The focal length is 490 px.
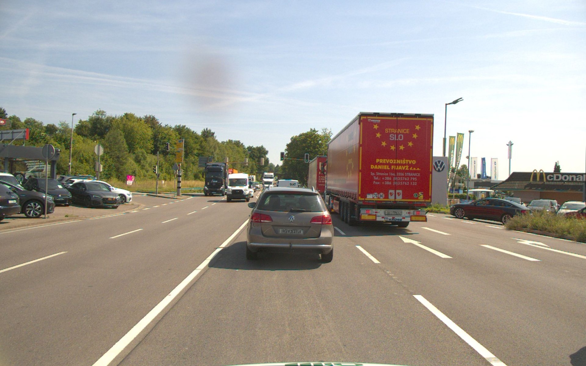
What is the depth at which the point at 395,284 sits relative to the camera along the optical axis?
25.8 feet

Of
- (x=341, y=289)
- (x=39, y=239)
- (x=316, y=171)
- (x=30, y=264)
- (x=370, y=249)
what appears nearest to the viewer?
(x=341, y=289)

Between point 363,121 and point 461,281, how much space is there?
9286 millimetres

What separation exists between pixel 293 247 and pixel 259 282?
4.30 ft

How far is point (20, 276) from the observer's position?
8.23m

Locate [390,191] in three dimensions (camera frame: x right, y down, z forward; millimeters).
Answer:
(3167, 354, 16784)

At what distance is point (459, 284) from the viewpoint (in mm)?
7933

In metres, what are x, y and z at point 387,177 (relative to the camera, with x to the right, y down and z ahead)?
(3.06, -0.09, 16.82)

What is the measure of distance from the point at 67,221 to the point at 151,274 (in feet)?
45.8

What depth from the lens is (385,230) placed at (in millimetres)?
17487

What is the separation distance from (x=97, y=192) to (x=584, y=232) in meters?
25.5

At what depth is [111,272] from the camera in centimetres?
859

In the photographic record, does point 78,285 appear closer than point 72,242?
Yes

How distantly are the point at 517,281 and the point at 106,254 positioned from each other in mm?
8354

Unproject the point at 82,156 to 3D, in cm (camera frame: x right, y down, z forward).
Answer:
(-2993, -318, 6843)

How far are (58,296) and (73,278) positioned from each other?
1349 millimetres

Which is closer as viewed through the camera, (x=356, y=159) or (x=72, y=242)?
(x=72, y=242)

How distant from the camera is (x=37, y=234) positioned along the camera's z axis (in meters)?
15.2

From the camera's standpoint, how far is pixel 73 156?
7042 cm

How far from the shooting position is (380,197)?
55.2 feet

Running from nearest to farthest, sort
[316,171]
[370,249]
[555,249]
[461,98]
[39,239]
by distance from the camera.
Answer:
[370,249]
[555,249]
[39,239]
[461,98]
[316,171]

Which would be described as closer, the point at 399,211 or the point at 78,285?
the point at 78,285

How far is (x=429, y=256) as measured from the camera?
11051 millimetres
